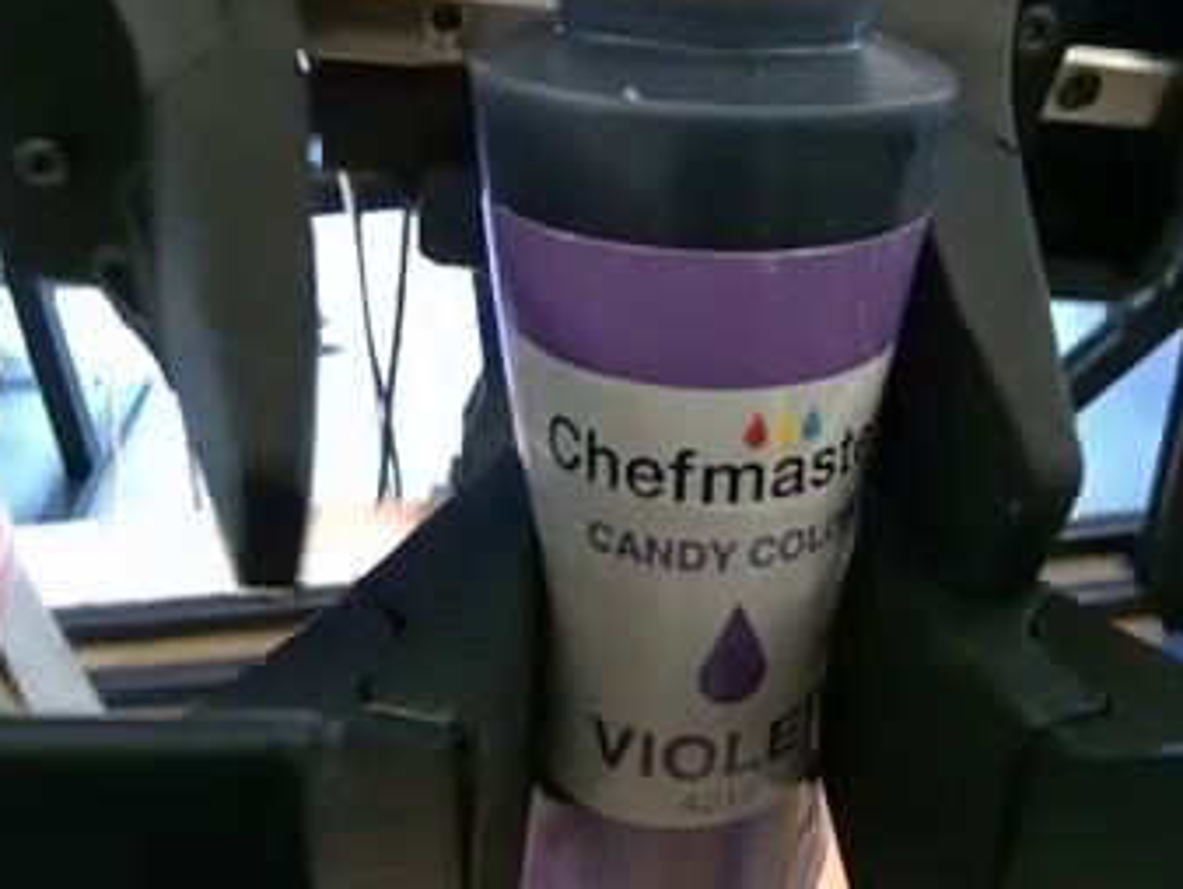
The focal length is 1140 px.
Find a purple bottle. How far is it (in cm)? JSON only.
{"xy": [705, 117], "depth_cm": 6.6}
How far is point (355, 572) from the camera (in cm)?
72.2
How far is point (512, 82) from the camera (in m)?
0.071
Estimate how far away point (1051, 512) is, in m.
0.071
